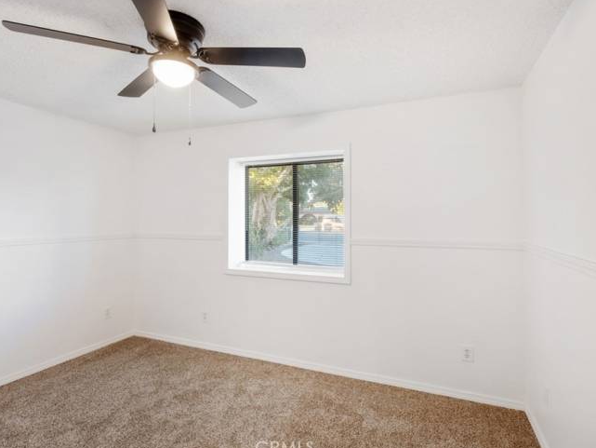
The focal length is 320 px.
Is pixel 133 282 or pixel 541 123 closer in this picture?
pixel 541 123

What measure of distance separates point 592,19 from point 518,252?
150 centimetres

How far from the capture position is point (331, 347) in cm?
282

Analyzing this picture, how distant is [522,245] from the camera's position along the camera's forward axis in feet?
7.51

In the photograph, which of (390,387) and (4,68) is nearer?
(4,68)

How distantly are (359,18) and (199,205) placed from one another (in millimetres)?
2430

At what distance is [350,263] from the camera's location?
9.06ft

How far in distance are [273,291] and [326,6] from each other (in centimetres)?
230

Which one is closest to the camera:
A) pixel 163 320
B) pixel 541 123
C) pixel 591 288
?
pixel 591 288

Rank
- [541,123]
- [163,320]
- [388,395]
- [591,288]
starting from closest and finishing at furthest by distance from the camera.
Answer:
1. [591,288]
2. [541,123]
3. [388,395]
4. [163,320]

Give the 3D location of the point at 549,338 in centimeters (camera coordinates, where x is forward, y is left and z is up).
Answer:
(180, -140, -63)

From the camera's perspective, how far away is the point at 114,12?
147cm

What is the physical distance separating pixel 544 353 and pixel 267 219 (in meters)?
2.50

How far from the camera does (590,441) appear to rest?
132 centimetres

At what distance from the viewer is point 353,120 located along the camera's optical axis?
9.05 feet

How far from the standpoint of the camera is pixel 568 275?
5.07ft

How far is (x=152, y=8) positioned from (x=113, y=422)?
2.39 m

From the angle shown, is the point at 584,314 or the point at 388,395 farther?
the point at 388,395

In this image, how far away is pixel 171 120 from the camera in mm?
3132

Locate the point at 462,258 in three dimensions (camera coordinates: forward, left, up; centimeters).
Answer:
(244, -124, -26)

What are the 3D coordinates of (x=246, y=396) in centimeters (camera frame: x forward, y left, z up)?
(243, 39, -131)

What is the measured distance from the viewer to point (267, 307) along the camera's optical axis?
307cm

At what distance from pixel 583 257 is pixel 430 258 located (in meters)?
1.16
